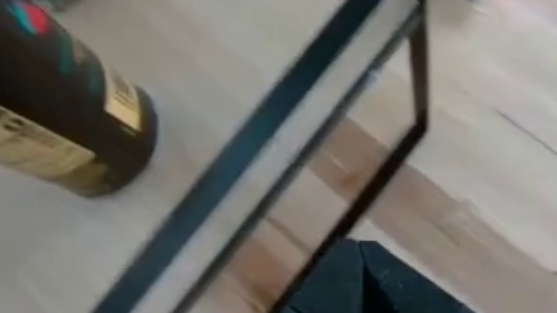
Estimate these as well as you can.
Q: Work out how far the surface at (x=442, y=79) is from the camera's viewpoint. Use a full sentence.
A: The image puts the surface at (x=442, y=79) at a depth of 34.1 cm.
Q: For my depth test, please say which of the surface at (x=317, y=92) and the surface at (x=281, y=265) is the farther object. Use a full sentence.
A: Between the surface at (x=317, y=92) and the surface at (x=281, y=265), the object deeper in the scene is the surface at (x=281, y=265).
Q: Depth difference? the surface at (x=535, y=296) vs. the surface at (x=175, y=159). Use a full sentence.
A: From the viewpoint, the surface at (x=535, y=296) is farther than the surface at (x=175, y=159) by approximately 8.3 cm.
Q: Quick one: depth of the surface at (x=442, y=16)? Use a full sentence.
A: Relative to the camera, the surface at (x=442, y=16) sits at a depth of 35.4 cm.
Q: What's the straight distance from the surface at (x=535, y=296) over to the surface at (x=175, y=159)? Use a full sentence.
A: The distance of the surface at (x=535, y=296) from the surface at (x=175, y=159) is about 22.2 cm.
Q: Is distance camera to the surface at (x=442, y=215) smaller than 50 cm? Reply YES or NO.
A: YES
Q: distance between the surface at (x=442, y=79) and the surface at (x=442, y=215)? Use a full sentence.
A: The 3D distance between the surface at (x=442, y=79) and the surface at (x=442, y=215) comes to 9.2 cm.
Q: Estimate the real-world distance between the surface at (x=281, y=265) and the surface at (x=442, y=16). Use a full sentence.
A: The estimated distance from the surface at (x=442, y=16) to the surface at (x=281, y=265) is 20.1 cm.
